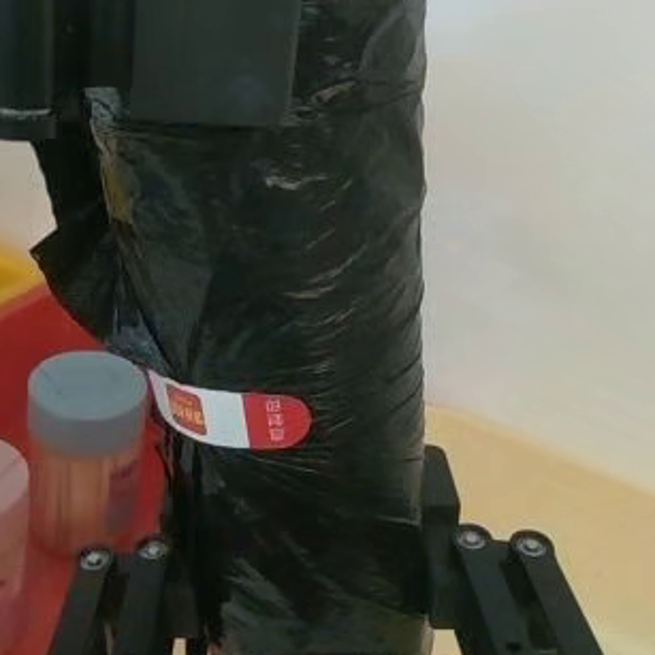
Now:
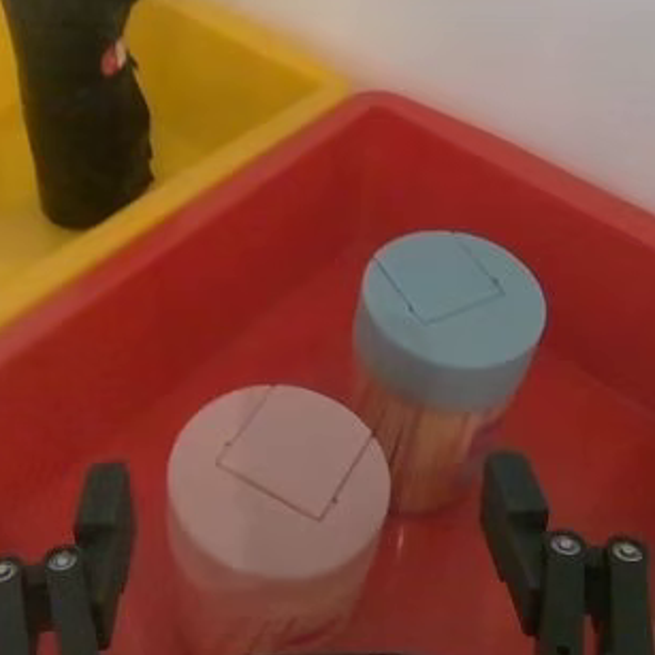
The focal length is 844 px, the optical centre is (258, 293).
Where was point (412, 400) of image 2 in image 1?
[56, 450]
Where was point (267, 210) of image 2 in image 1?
out of view
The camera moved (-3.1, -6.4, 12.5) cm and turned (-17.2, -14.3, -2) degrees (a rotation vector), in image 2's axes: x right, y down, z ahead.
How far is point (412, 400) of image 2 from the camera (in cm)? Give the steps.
Same point in image 1: (56, 450)
Lens distortion: small
Corrected for the turn = (56, 450) rotated by (17.2, 14.3, 2) degrees = (272, 189)
Shift in y = 189 - 400 = -211 px
Pixels from centre = 189 - 293 = -104 px
Depth = (focal length × move down - pixels from centre × move ahead) / shift = (844 × (-6.4) - (-104) × 12.5) / (-211) = (-5401.6 - (-1300)) / (-211) = -4101.6 / (-211) = 19.4 cm
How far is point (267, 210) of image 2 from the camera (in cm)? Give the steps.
Same point in image 1: out of view, so can't triangulate
Estimated depth ≈ 25.9 cm
